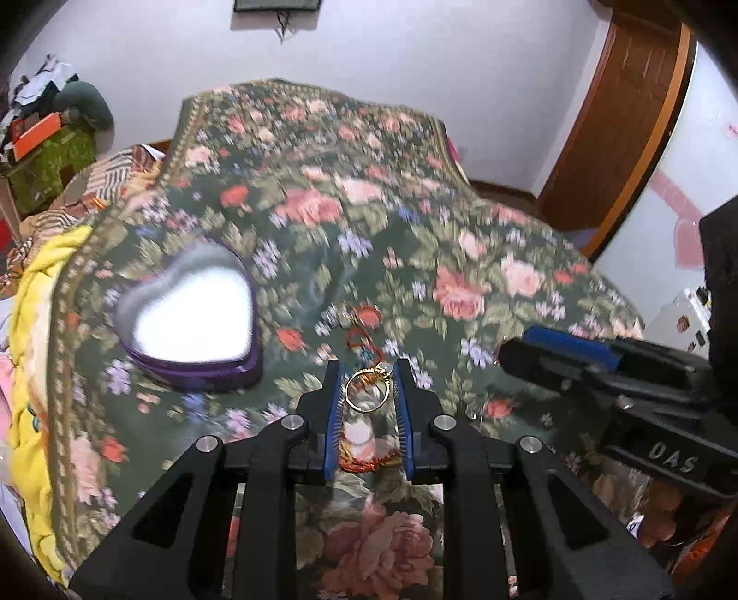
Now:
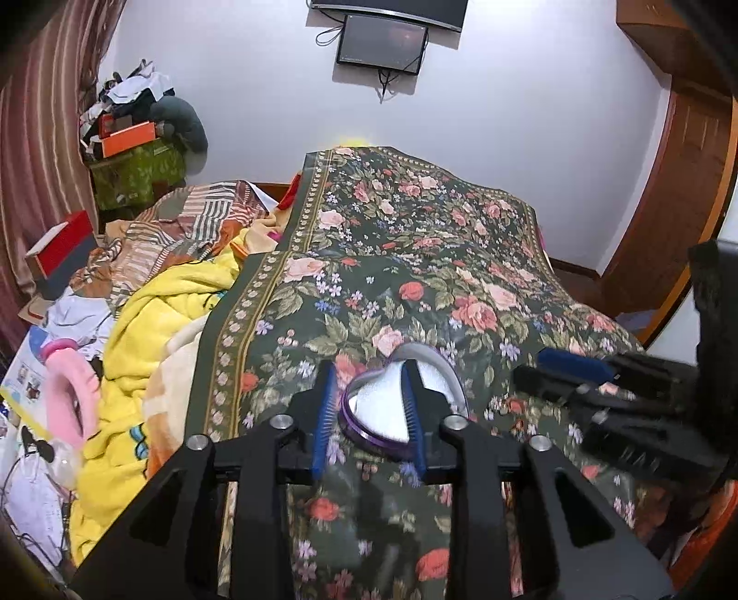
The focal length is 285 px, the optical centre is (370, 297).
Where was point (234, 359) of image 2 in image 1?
[67, 304]
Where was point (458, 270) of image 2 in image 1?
[303, 169]
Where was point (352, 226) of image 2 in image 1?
[221, 158]
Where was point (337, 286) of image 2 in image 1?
[164, 210]
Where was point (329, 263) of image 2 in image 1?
[162, 191]
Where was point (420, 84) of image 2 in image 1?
[322, 18]
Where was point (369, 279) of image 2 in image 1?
[197, 196]
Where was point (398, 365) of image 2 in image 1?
[189, 275]
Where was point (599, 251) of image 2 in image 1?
[533, 173]
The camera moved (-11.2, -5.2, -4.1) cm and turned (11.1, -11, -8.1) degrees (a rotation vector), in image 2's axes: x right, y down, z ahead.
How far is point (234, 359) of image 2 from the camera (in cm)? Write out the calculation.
Match in image 1: (67, 304)
Lens distortion: too large to triangulate
Depth ~ 22.3 cm
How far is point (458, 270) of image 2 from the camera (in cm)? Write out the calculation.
Match in image 1: (303, 169)
Lens distortion: too large to triangulate
Depth ~ 35.2 cm
